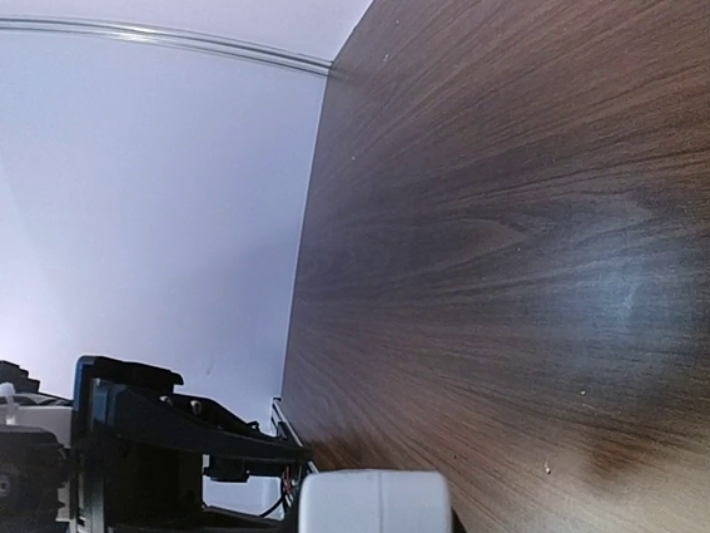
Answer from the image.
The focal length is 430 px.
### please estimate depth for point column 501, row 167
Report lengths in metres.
0.246

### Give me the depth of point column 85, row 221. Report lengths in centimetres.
72.4

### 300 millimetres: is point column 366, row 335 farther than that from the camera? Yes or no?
Yes.

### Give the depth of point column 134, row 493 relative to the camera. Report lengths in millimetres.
149

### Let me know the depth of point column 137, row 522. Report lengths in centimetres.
13.5

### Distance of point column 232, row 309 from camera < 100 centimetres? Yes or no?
Yes.

